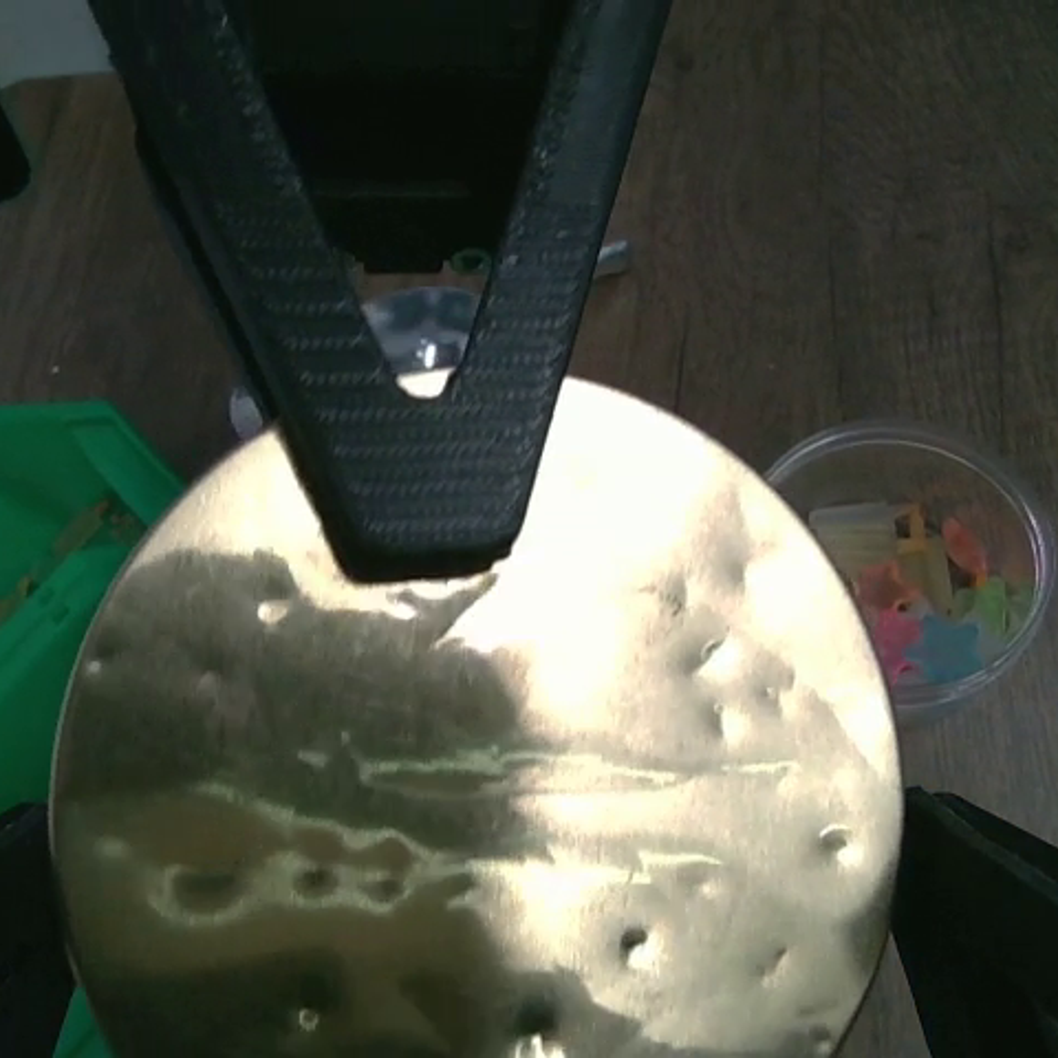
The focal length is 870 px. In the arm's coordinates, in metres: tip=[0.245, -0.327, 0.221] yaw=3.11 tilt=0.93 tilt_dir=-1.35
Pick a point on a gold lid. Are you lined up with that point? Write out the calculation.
Gold lid: at (565, 803)
Going straight down, the gripper lands at: (488, 851)
Offset right in the picture ≈ 0.012 m
Offset up in the picture ≈ 0.003 m
Picture right, in the arm's axes = (cos(yaw), sin(yaw)) = (cos(3.11), sin(3.11)) = (-1.000, 0.032)
Picture up, in the arm's axes = (-sin(yaw), cos(yaw)) = (-0.032, -1.000)
Move = offset right · picture right + offset up · picture up = 0.012 · (-1.000, 0.032) + 0.003 · (-0.032, -1.000) = (-0.012, -0.003) m
Target = tip + move = (0.245, -0.327) + (-0.012, -0.003) = (0.233, -0.330) m
Distance to move = √((-0.012)² + (-0.003)²) = 0.012 m
Lined up (within 0.02 m)? 0.012 < 0.02, so yes
